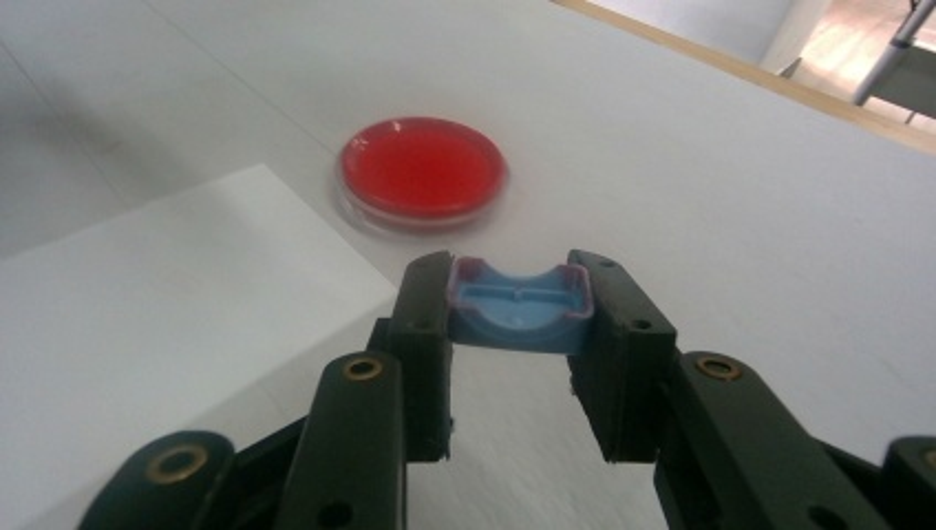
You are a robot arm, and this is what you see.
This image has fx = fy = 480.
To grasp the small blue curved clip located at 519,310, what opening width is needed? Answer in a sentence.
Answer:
My estimate is 1.2 centimetres.
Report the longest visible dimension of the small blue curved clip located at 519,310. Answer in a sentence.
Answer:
My estimate is 2.3 centimetres.
